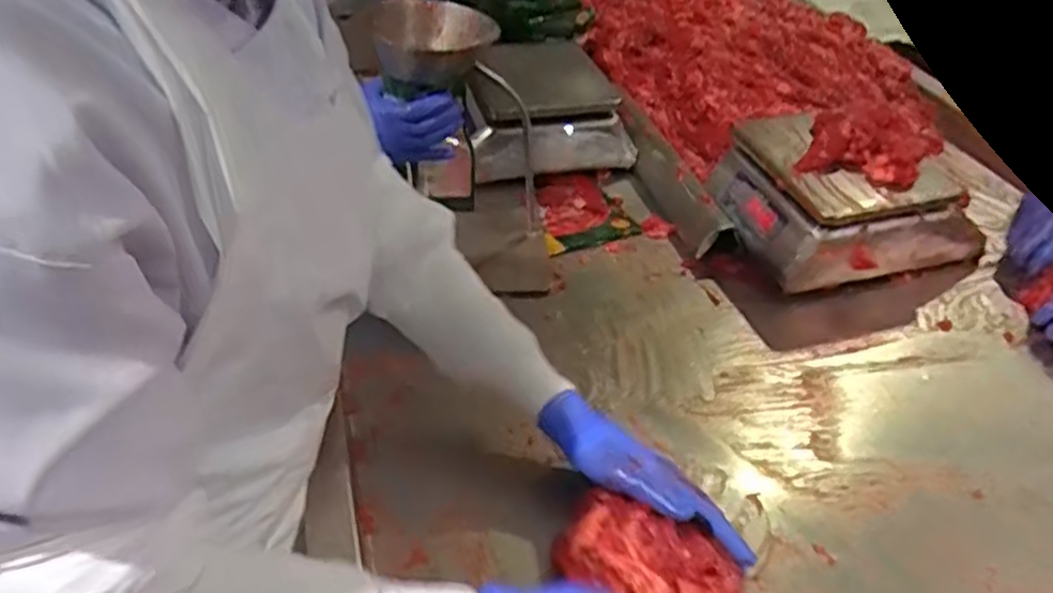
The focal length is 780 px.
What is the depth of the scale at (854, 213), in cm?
97.9
